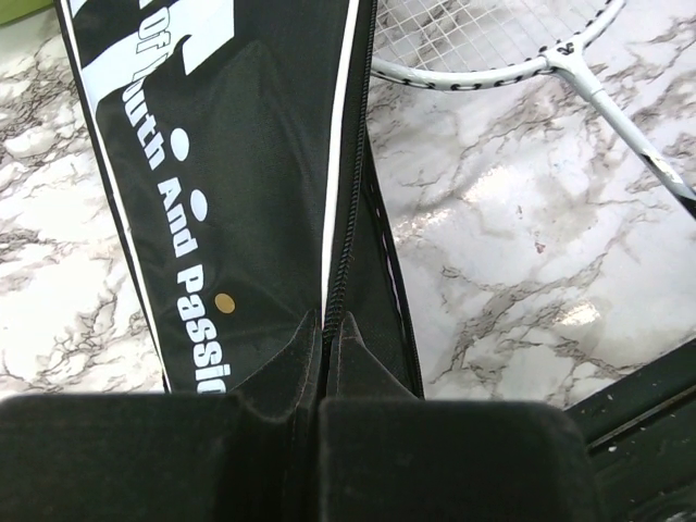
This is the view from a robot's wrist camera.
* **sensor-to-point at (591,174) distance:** 31.6 centimetres
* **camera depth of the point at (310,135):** 15.0 centimetres
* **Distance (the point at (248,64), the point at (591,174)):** 26.7 centimetres
